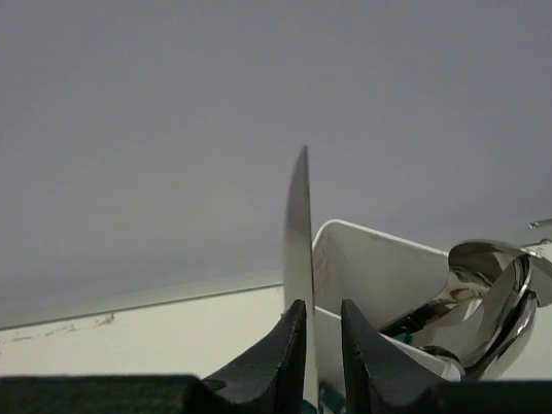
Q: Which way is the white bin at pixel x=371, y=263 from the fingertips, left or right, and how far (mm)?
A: 28 millimeters to the right.
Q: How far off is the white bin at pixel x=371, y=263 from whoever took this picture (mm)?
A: Somewhere near 244 millimeters.
